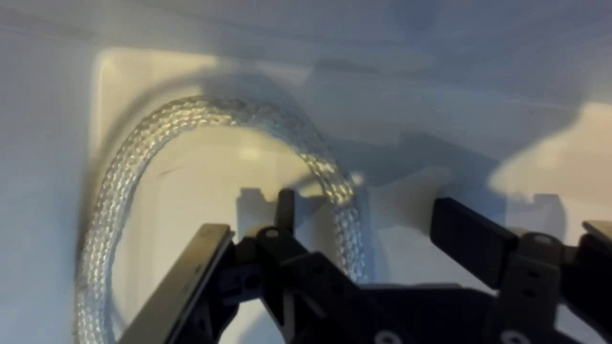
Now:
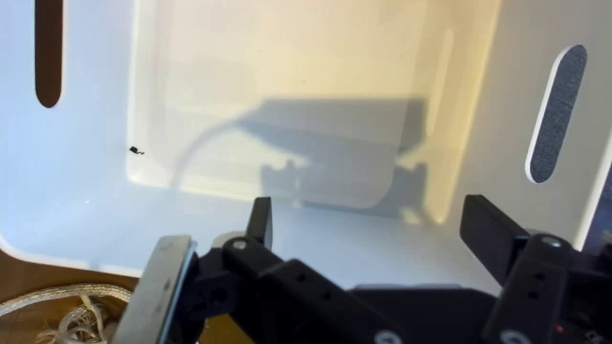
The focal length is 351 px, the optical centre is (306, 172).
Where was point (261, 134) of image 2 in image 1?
out of view
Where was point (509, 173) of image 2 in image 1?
out of view
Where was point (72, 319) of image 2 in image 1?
out of view
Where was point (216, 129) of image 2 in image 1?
out of view
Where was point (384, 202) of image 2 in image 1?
out of view
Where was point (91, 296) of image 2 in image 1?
out of view
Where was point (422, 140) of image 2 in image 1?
out of view
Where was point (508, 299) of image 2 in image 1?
on the gripper
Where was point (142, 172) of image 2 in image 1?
out of view
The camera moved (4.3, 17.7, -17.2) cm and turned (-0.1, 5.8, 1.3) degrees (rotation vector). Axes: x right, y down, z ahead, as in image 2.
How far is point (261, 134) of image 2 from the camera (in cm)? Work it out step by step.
Match in image 1: out of view, so can't triangulate
Depth ≈ 37.1 cm
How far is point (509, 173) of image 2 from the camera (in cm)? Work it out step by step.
Match in image 1: out of view, so can't triangulate
Depth ≈ 30.0 cm
